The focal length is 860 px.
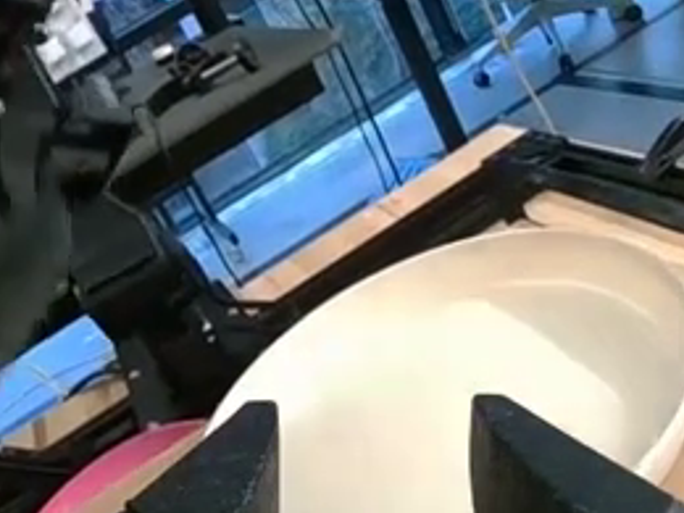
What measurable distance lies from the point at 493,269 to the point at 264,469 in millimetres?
281

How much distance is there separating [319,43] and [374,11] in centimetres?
252.2

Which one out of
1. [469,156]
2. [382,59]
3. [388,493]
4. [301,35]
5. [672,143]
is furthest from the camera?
[382,59]

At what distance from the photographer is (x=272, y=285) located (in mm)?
842

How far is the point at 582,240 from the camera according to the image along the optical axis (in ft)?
1.06

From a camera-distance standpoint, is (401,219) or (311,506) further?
(401,219)

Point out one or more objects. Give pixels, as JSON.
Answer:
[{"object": "white plate", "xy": [461, 432]}]

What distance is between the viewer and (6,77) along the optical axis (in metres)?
0.35

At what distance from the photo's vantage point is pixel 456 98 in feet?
11.85

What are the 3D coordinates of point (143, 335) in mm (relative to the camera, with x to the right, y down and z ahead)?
(-161, 64, 681)

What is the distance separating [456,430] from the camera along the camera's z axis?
293 mm

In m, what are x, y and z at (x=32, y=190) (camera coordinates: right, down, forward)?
(-0.124, -0.026, 0.339)

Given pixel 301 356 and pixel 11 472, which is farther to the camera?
pixel 11 472

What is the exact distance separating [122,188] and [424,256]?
2.168 ft

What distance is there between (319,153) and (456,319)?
3.29m

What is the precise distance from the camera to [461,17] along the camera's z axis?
11.722 ft

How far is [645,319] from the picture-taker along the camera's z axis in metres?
0.29

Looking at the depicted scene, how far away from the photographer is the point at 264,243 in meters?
3.22
